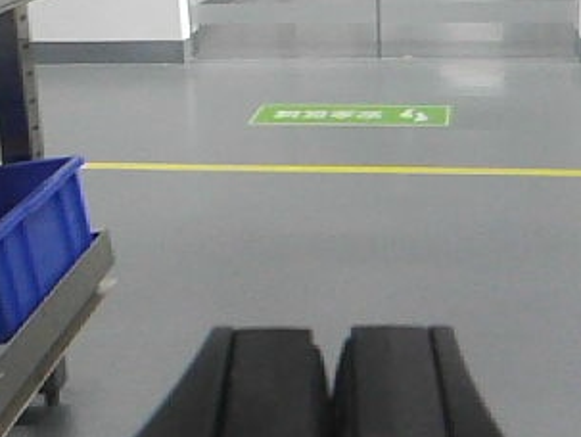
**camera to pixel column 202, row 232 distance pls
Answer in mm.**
It's 2665 mm away.

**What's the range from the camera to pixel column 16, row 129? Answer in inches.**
The camera is 67.3 in from pixel column 16, row 129.

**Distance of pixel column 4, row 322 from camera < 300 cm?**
yes

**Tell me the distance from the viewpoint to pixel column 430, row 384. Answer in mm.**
I'd say 107 mm.

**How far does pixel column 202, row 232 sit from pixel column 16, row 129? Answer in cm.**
Close to 100.7 cm.

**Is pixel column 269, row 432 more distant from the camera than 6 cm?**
yes

